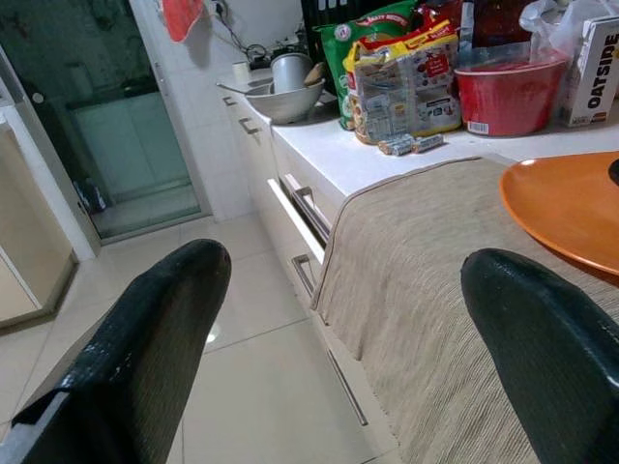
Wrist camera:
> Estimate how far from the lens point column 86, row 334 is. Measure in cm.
6.3 centimeters
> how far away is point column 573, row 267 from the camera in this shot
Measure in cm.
25.9 centimeters
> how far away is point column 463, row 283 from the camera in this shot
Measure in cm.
10.5 centimeters
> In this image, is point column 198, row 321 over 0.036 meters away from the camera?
Yep
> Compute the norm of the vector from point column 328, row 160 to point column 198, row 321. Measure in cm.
48.5 centimeters
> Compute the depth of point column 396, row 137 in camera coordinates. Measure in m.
0.553 meters
